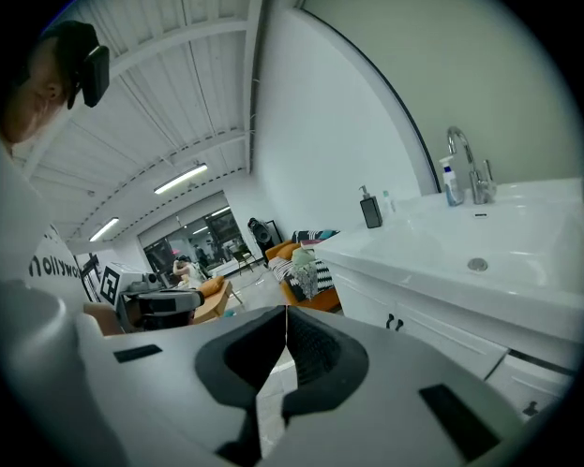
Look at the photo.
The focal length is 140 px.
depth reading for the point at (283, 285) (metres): 1.006
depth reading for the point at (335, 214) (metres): 1.231
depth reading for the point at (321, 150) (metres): 1.013
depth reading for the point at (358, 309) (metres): 0.523
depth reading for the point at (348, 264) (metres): 0.417
